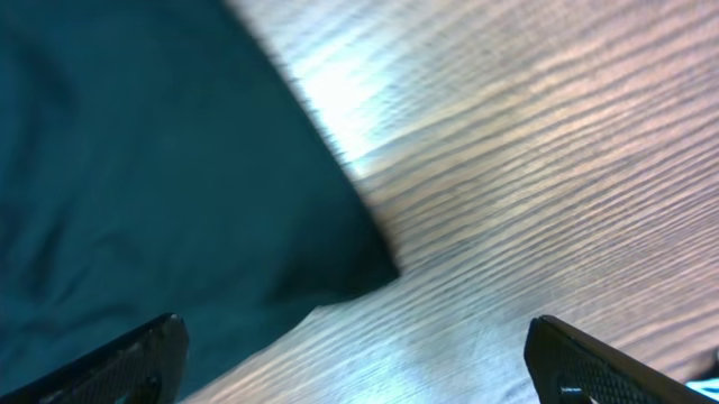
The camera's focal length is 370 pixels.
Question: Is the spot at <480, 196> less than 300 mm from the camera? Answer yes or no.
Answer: Yes

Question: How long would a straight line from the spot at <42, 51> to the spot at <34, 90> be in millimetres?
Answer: 23 mm

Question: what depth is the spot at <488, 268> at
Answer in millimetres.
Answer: 207 mm

